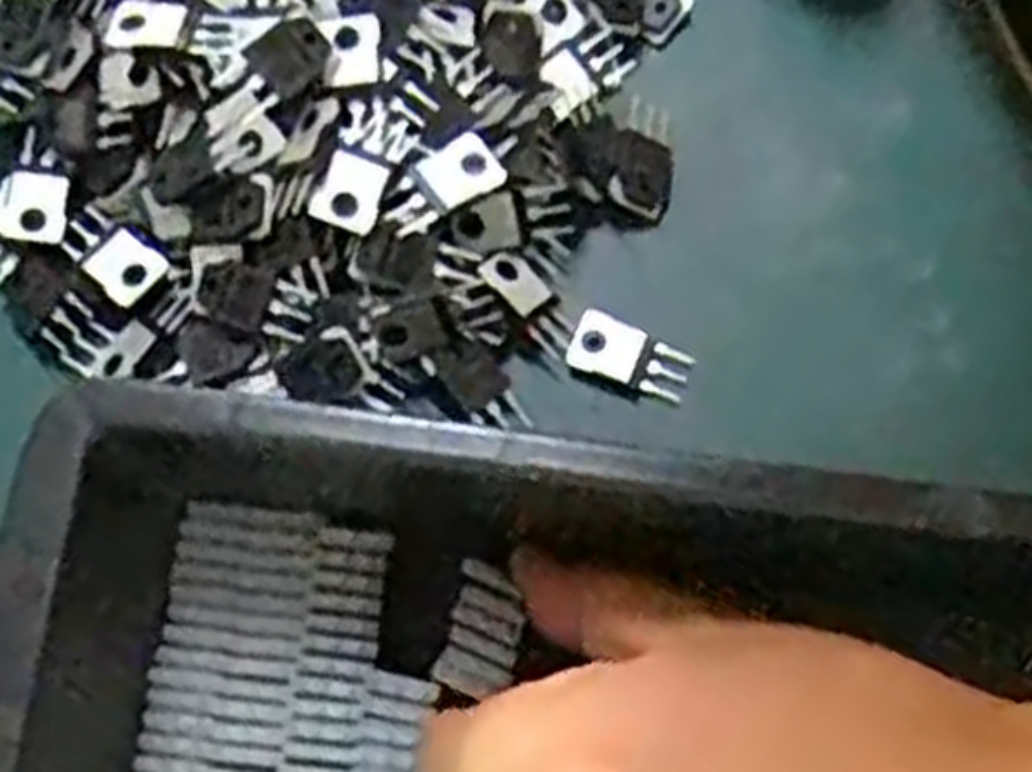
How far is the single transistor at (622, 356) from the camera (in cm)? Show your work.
Edges: (571, 334), (688, 381)
Actual size ≈ 3.2 cm
Size in the image = √((688 − 571)² + (381 − 334)²) = 126 px
Focal length ≈ 1380 px
Depth = focal length × actual size ÷ size in the image = 1380 × 3.2 ÷ 126 = 35.0 cm
